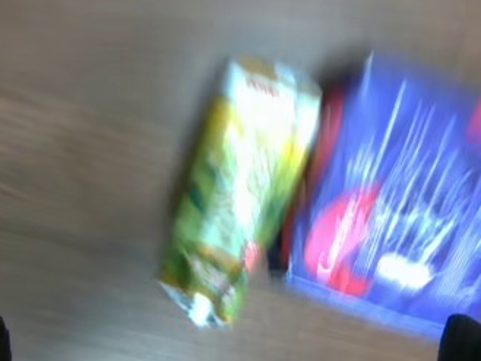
1. Gripper aimed at the yellow-green packet seen at (260, 127), within 10 millimetres?
Nope
2. Could you estimate how far the purple packet seen at (407, 222) is from the fingertips of the gripper? Say it as you would aloud.
One hundred sixty-seven millimetres
3. how far ahead of the gripper tips is the yellow-green packet seen at (260, 127) along its axis
Say it as you would aloud.
One hundred fifty-four millimetres
